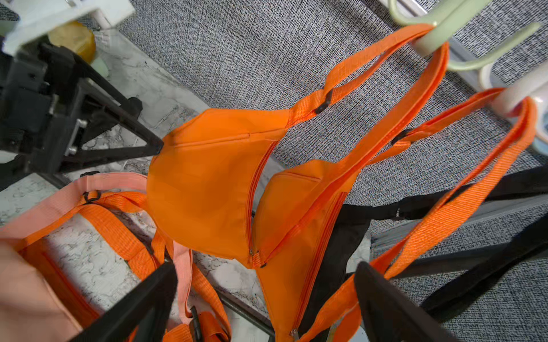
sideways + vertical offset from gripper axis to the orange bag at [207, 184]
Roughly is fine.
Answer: 7 centimetres left and 3 centimetres down.
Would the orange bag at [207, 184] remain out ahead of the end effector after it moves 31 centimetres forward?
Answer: No.
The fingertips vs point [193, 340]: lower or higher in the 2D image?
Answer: Higher.
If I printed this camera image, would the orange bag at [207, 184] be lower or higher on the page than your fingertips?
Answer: Higher.
